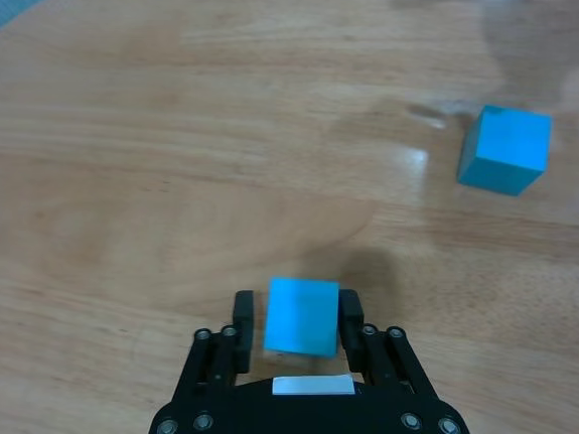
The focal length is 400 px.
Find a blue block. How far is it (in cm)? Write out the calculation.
Position in the image: (504, 152)
Endpoints: (497, 191), (514, 110)
Size in pixels = sqrt((514 - 497)^2 + (191 - 110)^2) = 83 px
Physical size ≈ 4.1 cm
Distance from the camera = focal length * physical size / size in pixels = 400 * 4.1 / 83 = 19.8 cm
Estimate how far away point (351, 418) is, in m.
0.100
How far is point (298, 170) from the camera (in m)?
0.227
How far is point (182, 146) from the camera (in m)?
0.244
